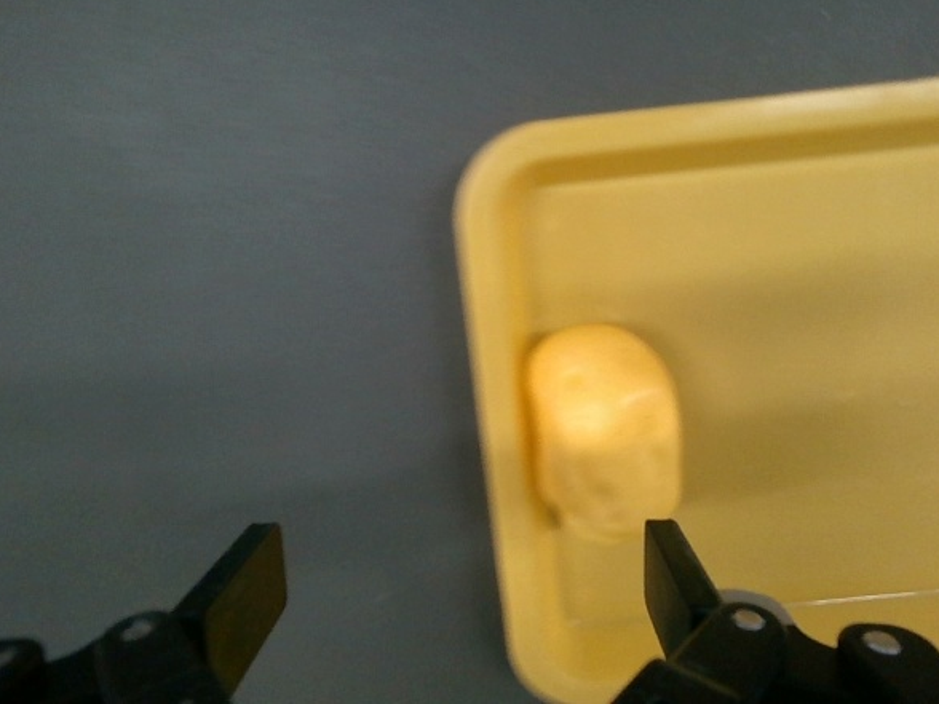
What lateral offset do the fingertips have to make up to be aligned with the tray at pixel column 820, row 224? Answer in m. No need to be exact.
The arm's lateral step to align the jaws with the tray at pixel column 820, row 224 is 0.14 metres right.
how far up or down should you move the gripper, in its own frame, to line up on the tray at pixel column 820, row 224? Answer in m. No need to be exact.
In the tool frame, the vertical correction needed to align with the tray at pixel column 820, row 224 is 0.10 metres up.
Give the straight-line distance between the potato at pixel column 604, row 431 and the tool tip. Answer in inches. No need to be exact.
From the end effector fingertips to the potato at pixel column 604, row 431 it is 3 inches.
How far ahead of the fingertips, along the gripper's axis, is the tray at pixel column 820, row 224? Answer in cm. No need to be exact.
Depth-wise, along the approach, the tray at pixel column 820, row 224 lies in front of the fingers by 11 centimetres.
